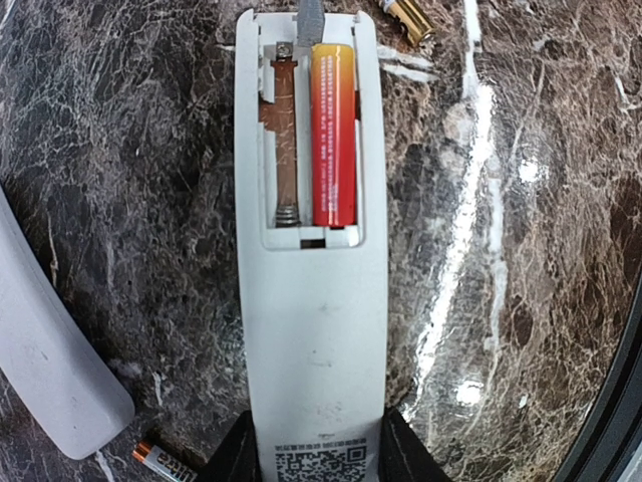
A string stretched from pixel (x=351, y=169) to pixel (x=211, y=223) would measure 5.3 cm.
The distance between the lens and pixel (x=351, y=169) is 7.7 cm.
Measured in 3D, the distance from pixel (x=56, y=469) to pixel (x=462, y=259) is 23.0 cm.
Taking depth into account, pixel (x=472, y=164) and pixel (x=239, y=350) are 9.8 cm apart.
From the lens, pixel (x=211, y=223) is about 10.8 cm away.
Comparing pixel (x=472, y=164) and pixel (x=56, y=469), the smaller distance from the camera belongs to pixel (x=472, y=164).
From where the picture was taken, pixel (x=422, y=302) is about 10.5 cm away.
